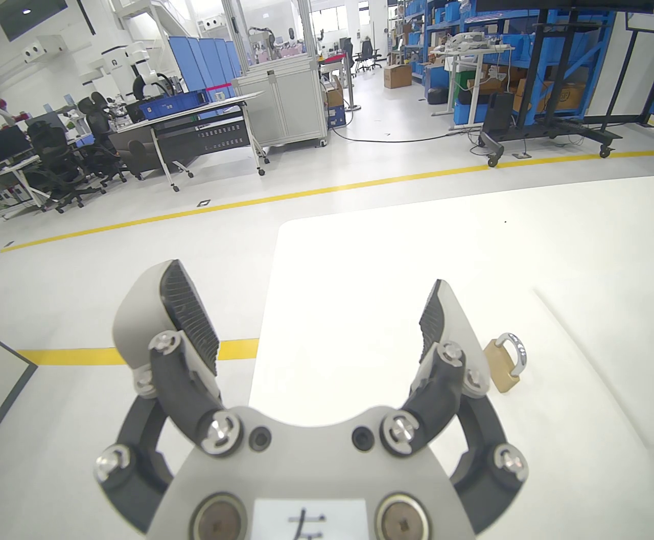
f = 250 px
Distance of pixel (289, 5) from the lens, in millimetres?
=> Somewhere near 2371 mm.
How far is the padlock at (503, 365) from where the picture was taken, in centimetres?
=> 24.0 cm.
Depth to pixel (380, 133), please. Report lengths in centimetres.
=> Looks like 290.4 cm.
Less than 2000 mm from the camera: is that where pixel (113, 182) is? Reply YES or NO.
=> NO
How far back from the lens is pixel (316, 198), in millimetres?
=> 2072 mm from the camera.
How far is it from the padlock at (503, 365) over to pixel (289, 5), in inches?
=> Approximately 142.1 in.
